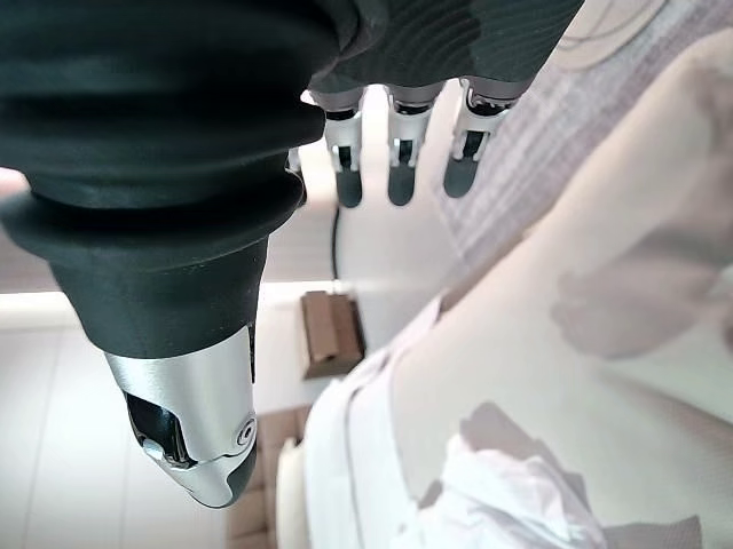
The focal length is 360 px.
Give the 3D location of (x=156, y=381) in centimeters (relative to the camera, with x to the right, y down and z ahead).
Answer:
(-4.3, 2.0, 7.9)

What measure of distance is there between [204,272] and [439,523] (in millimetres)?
558

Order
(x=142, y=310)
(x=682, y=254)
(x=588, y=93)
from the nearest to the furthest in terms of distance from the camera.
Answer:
(x=142, y=310) → (x=682, y=254) → (x=588, y=93)

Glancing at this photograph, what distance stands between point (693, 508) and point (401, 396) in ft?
1.421

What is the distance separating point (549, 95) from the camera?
2.686ft

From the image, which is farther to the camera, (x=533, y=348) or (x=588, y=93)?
(x=588, y=93)

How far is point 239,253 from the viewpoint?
0.067 metres

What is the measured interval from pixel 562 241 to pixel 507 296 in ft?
0.277

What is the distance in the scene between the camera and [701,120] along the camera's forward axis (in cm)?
35.8

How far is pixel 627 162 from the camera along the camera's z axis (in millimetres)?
387

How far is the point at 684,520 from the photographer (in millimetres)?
270

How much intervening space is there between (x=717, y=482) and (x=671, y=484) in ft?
0.099

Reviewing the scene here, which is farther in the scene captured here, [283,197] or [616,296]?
[616,296]

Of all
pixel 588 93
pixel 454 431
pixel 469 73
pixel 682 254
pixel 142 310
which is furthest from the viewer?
pixel 588 93

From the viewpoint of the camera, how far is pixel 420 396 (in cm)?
59.2

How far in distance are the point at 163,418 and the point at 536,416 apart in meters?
0.386

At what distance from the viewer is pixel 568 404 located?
346 millimetres

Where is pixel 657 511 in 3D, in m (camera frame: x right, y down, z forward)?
(0.244, 0.176, 0.281)

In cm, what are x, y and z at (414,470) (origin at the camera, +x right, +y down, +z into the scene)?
(10.7, 30.4, 60.9)

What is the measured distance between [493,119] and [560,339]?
0.993 ft

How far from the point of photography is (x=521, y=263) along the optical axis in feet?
1.445

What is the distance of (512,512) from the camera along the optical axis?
15.47 inches

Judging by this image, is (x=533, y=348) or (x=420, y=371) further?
(x=420, y=371)
